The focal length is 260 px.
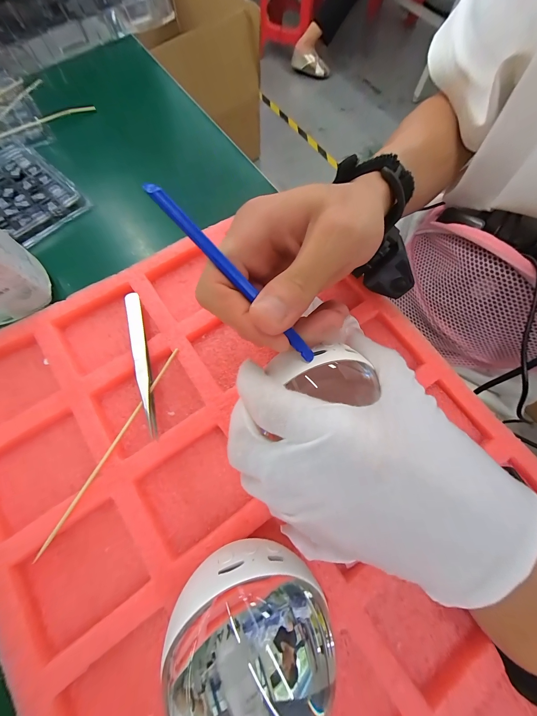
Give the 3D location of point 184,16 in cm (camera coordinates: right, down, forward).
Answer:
(-27.4, -111.9, 84.0)

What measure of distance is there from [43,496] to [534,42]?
0.449 m

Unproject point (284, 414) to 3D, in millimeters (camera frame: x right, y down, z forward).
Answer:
(7, 24, 110)

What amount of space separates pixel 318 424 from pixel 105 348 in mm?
181

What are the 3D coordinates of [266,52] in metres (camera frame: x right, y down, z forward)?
(-0.010, -1.831, 1.538)

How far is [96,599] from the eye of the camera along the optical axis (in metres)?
0.154

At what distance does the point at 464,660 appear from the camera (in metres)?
0.145

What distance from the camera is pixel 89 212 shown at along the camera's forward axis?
0.875 feet

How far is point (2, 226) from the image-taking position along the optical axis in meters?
0.245

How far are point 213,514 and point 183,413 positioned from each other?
71 millimetres

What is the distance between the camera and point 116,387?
0.638ft

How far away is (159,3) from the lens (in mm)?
378

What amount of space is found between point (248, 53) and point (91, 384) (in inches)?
57.73

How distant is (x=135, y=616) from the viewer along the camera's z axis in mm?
148

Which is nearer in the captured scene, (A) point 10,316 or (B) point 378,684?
(B) point 378,684

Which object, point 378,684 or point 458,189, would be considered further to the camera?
point 458,189

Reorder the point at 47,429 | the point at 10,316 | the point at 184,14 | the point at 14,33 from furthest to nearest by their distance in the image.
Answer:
the point at 184,14 → the point at 14,33 → the point at 10,316 → the point at 47,429

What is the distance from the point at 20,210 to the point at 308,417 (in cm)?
34.2

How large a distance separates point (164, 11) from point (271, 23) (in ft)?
6.030

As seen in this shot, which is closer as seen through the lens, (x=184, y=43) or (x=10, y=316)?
(x=10, y=316)

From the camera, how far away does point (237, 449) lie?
0.122 m

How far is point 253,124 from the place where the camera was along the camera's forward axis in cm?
120.4

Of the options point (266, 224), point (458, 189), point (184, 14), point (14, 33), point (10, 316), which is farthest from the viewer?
point (184, 14)
